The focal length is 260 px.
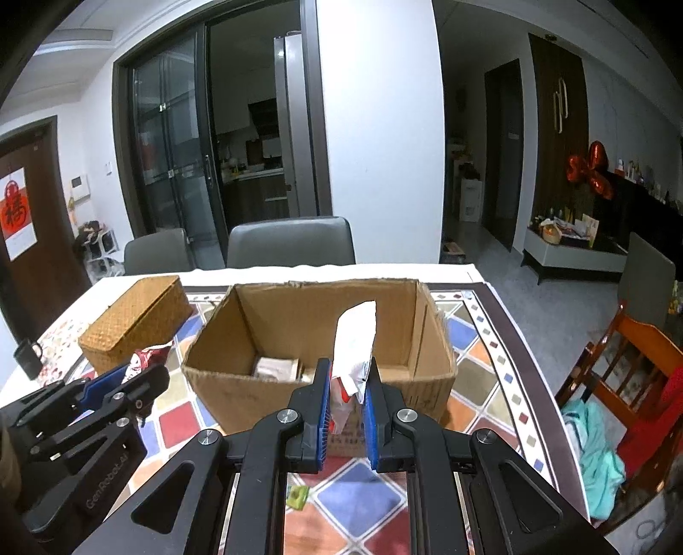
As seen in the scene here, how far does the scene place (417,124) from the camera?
3.471 ft

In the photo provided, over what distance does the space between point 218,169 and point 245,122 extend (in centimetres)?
219.3

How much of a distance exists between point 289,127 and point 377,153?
1.921 feet

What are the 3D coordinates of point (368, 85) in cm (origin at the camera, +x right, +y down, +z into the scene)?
(11.1, -99.8, 96.7)

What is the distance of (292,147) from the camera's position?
1.39m

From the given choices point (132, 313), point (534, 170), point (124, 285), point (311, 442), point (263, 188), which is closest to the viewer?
point (311, 442)

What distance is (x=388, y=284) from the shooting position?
0.30 meters

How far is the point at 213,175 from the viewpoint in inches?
53.28

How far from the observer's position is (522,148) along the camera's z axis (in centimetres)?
181.7

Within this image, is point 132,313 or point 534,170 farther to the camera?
point 534,170

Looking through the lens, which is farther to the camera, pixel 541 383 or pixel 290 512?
pixel 541 383

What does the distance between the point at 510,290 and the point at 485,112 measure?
2347 millimetres

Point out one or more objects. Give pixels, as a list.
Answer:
- dark mug (29,357)
- wooden chair (632,375)

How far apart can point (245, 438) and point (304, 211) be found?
159.0 cm

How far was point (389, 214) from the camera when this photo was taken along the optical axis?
4.370 ft

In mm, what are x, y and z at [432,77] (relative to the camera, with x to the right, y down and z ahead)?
(422, -1053, 905)

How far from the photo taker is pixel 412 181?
122.4 cm

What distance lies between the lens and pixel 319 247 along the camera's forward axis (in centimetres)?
69.8
